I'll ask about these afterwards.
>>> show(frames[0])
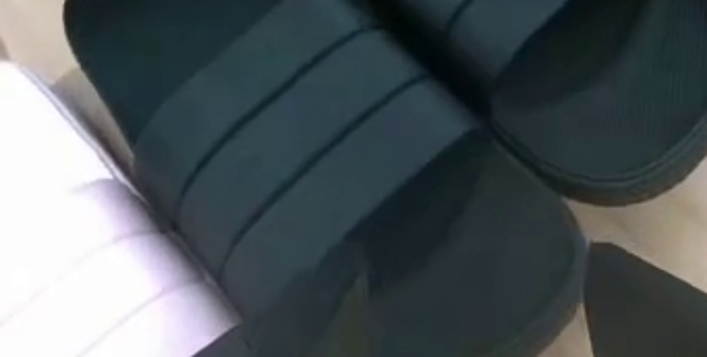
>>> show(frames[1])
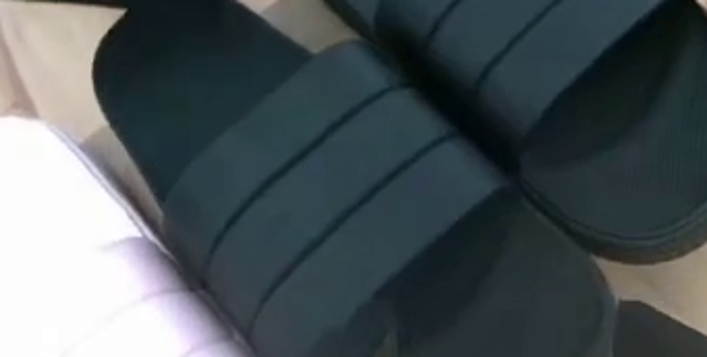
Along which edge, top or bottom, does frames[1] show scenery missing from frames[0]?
top
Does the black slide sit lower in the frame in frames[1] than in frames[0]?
yes
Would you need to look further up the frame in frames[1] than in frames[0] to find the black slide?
no
